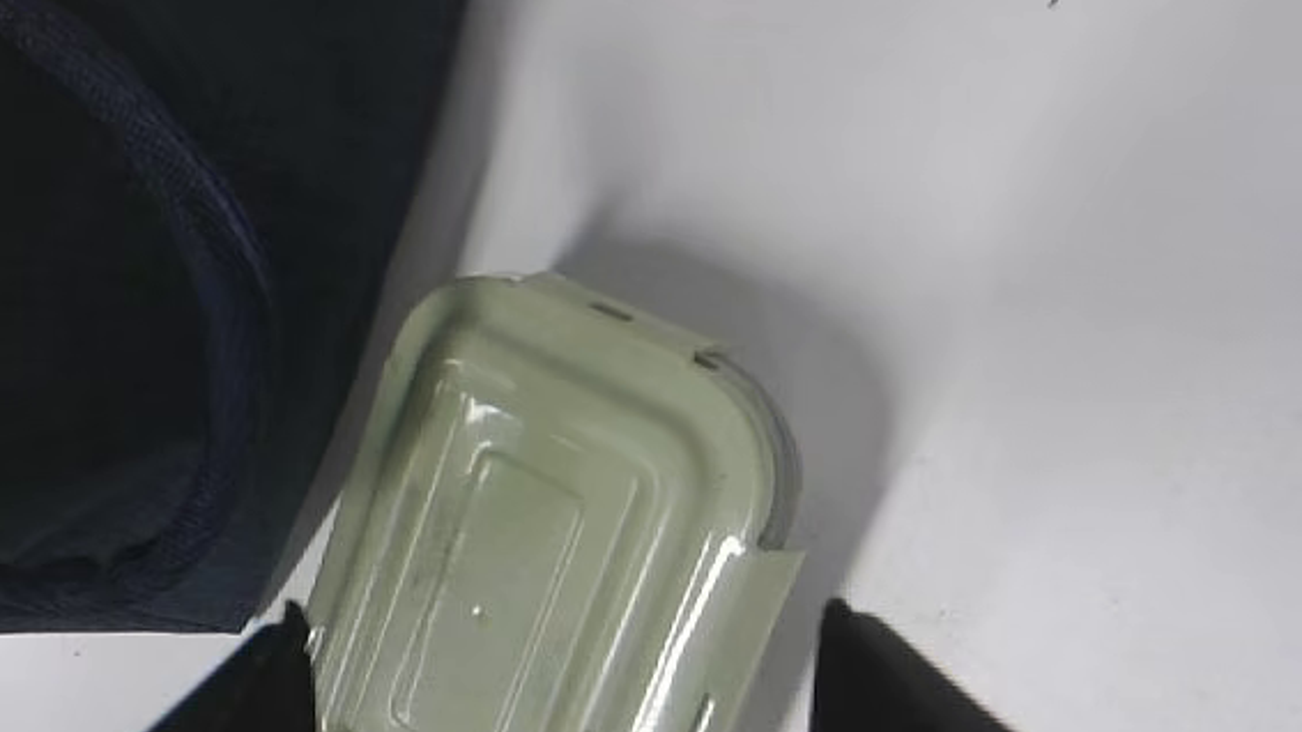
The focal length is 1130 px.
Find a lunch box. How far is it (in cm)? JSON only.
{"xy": [500, 562], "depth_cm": 25.4}
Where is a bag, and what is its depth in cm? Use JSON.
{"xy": [40, 284], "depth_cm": 22.4}
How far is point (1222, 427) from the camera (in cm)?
23.4
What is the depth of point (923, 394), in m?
0.27
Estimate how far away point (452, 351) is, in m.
0.26
